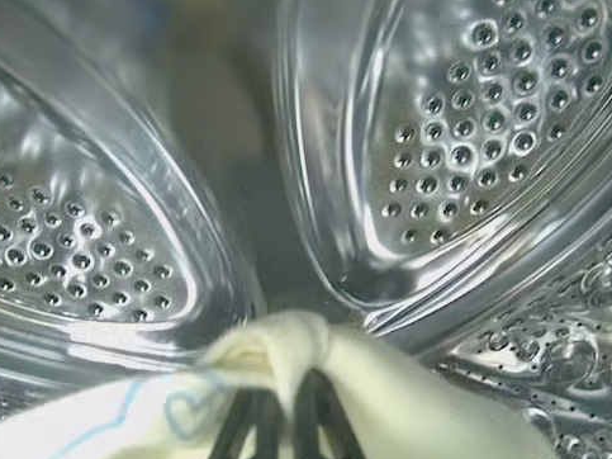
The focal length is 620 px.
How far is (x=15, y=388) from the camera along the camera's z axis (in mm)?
338

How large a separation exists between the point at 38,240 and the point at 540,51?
0.904ft

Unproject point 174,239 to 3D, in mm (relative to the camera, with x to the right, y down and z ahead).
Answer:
(-73, 6, 346)

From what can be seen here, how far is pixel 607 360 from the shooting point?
28.1 centimetres

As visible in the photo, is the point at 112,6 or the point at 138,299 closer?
the point at 112,6

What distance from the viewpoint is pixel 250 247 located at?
0.349m

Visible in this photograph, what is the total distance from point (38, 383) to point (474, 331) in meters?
0.256

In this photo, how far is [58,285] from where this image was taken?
359 millimetres

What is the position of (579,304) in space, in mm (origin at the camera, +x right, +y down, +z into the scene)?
(140, 39, 319)

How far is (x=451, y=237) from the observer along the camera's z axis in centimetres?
36.3

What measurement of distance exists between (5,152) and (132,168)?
6.3cm

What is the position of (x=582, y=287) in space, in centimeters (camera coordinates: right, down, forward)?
(14.4, 3.0, 32.6)

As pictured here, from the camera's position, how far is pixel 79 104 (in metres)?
0.295

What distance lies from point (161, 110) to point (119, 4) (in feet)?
0.163

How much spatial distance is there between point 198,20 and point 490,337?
23.0 centimetres

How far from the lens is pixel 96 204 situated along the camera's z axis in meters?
0.333

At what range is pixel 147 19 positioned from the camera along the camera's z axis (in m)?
0.272

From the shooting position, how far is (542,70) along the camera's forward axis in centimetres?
30.8

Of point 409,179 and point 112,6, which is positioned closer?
point 112,6

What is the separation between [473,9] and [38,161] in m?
0.221
